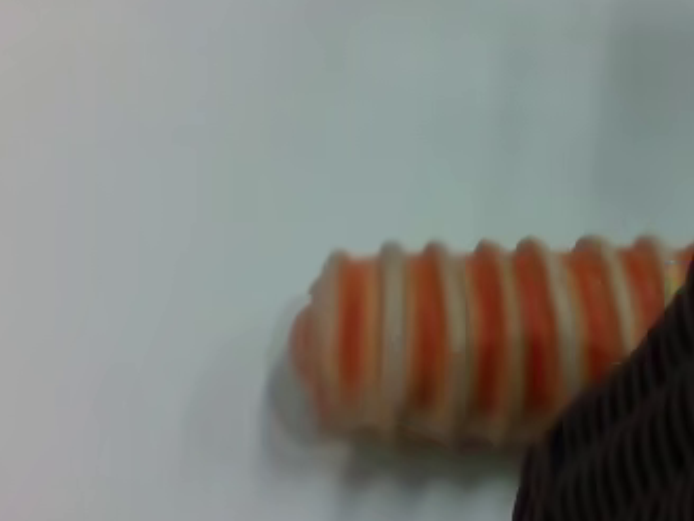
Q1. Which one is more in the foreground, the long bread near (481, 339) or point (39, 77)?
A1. The long bread near (481, 339) is closer.

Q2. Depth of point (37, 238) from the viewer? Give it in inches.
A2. I'd say 15in.

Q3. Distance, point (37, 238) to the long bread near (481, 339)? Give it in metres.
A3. I'd say 0.14m.

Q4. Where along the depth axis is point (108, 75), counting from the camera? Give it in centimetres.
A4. 43cm or so.

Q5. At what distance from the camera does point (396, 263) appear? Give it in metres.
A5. About 0.35m from the camera.

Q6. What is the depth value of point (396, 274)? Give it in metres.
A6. I'd estimate 0.35m.

